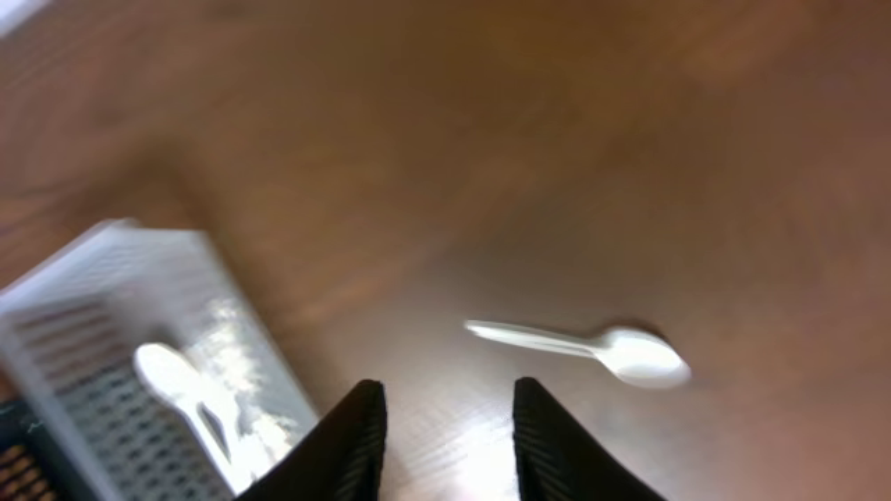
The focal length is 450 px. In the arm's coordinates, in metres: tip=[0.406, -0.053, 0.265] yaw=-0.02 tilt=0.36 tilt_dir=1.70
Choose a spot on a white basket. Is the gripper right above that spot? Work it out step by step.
White basket: pixel (125, 363)
Where the gripper would land: (461, 265)
Error right in the picture ≈ -0.279 m
Error up in the picture ≈ -0.086 m
Picture right, in the arm's axes = (cos(yaw), sin(yaw)) = (cos(-0.02), sin(-0.02)) = (1.000, -0.020)
Picture up, in the arm's axes = (-sin(yaw), cos(yaw)) = (0.020, 1.000)
Move = error right × picture right + error up × picture up = -0.279 × (1.000, -0.020) + (-0.086) × (0.020, 1.000) = (-0.281, -0.080) m
Goal = tip + move = (0.406, -0.053) + (-0.281, -0.080) = (0.125, -0.133) m
Length of the move = √((-0.281)² + (-0.080)²) = 0.292 m
Lined up (within 0.02 m)? 0.292 ≥ 0.02, so no
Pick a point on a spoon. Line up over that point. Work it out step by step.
Spoon: pixel (585, 347)
Where the gripper would land: (461, 265)
Error right in the picture ≈ 0.103 m
Error up in the picture ≈ -0.066 m
Picture right, in the arm's axes = (cos(yaw), sin(yaw)) = (cos(-0.02), sin(-0.02)) = (1.000, -0.020)
Picture up, in the arm's axes = (-sin(yaw), cos(yaw)) = (0.020, 1.000)
Move = error right × picture right + error up × picture up = 0.103 × (1.000, -0.020) + (-0.066) × (0.020, 1.000) = (0.102, -0.068) m
Goal = tip + move = (0.406, -0.053) + (0.102, -0.068) = (0.508, -0.121) m
Length of the move = √(0.102² + (-0.068)²) = 0.123 m
Lined up before the move (within 0.02 m)? 0.123 ≥ 0.02, so no
